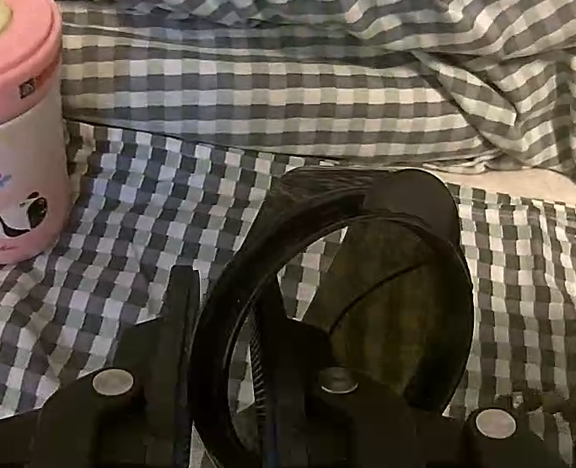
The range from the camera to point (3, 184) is 8.1 in.
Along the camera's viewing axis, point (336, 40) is 10.7 in out.
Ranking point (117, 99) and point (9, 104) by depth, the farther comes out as point (117, 99).
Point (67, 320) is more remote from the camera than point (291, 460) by 6.6 in.
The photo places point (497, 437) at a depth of 2.8 in.
